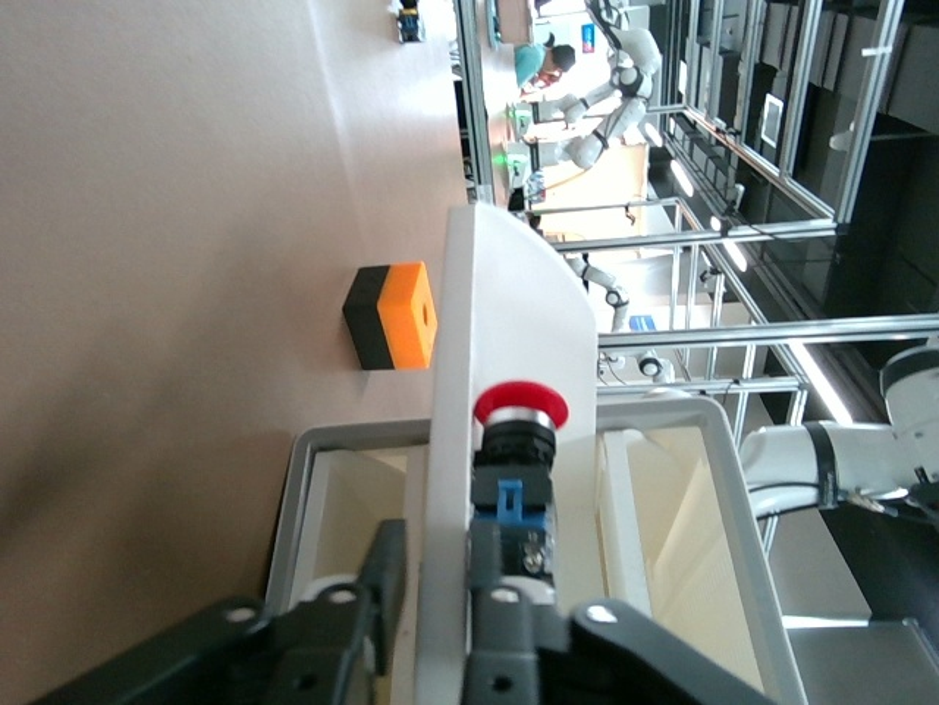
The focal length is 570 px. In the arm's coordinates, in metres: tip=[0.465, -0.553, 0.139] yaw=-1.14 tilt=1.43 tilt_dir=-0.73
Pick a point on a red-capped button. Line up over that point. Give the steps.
Red-capped button: at (530, 395)
Spot straight below the gripper: (0, 577)
Gap right in the image: about 0.035 m
Gap up in the image: about 0.061 m
Image right, in the arm's axes = (cos(yaw), sin(yaw)) = (cos(-1.14), sin(-1.14)) = (0.418, -0.909)
Image up, in the arm's axes = (-sin(yaw), cos(yaw)) = (0.909, 0.418)
Move = gap right * image right + gap up * image up = 0.035 * (0.418, -0.909) + 0.061 * (0.909, 0.418) = (0.070, -0.006) m
Target = tip + move = (0.465, -0.553) + (0.070, -0.006) = (0.535, -0.559) m
Distance to move = sqrt(0.070^2 + (-0.006)^2) = 0.070 m
Lined up already (within 0.02 m)? 0.070 >= 0.02, so no
